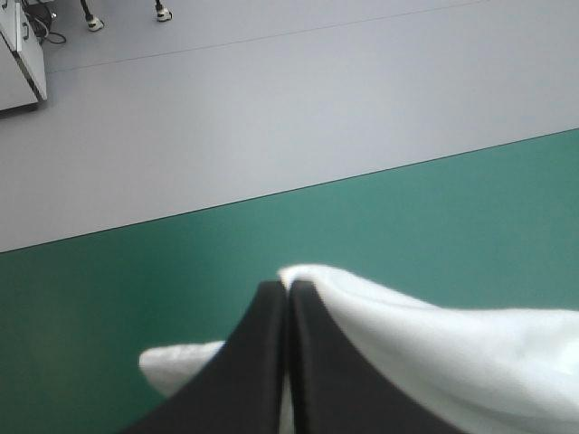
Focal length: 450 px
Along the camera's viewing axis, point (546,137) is 719 millimetres out.
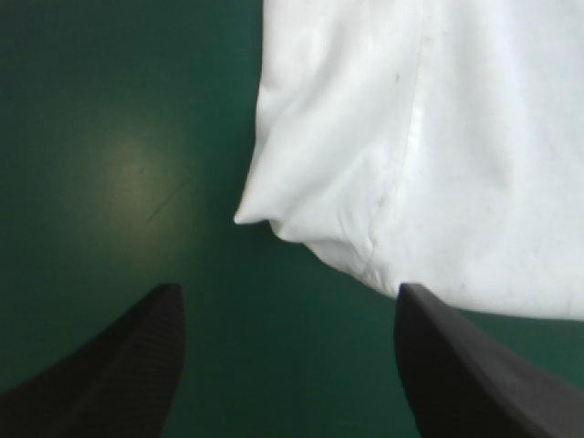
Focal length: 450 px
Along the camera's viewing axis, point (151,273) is 221 millimetres out.
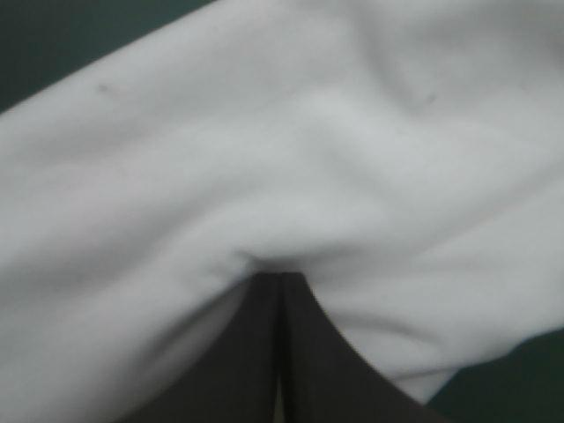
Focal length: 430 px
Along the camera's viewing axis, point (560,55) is 128 millimetres out.
